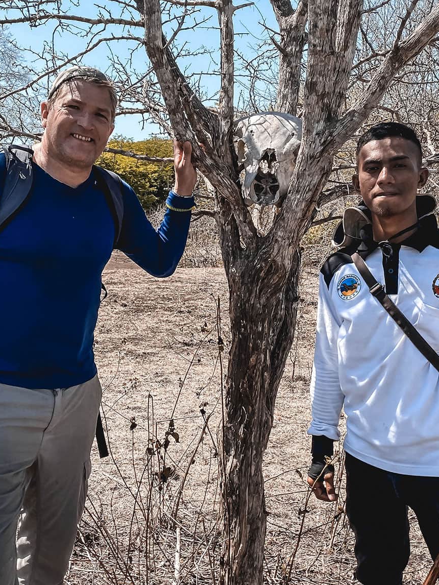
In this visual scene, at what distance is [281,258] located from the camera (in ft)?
7.41

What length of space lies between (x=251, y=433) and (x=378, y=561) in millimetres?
617

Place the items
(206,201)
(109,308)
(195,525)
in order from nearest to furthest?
(195,525)
(206,201)
(109,308)

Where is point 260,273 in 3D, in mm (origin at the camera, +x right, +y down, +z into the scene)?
(145, -67, 2300)

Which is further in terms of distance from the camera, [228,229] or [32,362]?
[228,229]

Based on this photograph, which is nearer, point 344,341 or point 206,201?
point 344,341

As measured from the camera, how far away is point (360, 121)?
2163 millimetres

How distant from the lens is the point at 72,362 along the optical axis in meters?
2.08

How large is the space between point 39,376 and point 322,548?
2081mm

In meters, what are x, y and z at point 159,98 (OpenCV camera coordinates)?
(-0.25, -0.80, 2.60)

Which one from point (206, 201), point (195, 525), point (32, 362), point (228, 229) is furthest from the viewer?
point (206, 201)

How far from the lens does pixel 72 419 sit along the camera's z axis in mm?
2118

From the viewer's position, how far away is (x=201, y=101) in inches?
93.5

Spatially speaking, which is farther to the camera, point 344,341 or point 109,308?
point 109,308

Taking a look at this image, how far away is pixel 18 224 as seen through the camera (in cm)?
195

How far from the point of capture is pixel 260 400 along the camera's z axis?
2.41m

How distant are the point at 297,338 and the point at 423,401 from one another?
6399 millimetres

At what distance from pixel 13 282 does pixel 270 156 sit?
3.25 ft

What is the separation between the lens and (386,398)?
2.00 m

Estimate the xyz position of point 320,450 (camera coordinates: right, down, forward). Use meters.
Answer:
(0.35, 0.55, 2.22)

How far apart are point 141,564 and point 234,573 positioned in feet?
2.58

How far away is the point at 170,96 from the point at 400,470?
139cm

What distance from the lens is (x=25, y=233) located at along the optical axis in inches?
76.7
